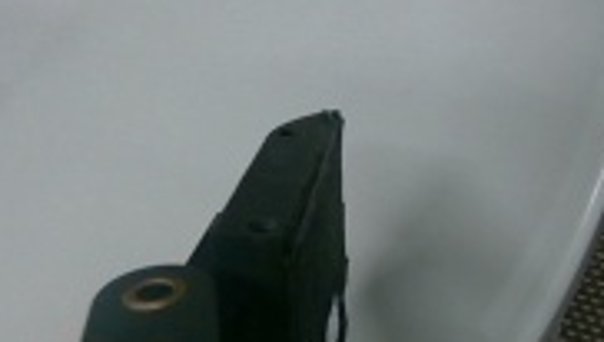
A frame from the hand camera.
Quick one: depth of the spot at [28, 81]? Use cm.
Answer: 21
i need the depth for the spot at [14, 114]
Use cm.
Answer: 21
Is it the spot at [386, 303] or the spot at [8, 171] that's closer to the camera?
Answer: spot at [386, 303]
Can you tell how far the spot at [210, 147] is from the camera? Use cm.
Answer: 18
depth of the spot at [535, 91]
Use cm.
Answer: 11
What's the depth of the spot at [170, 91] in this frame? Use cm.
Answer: 19
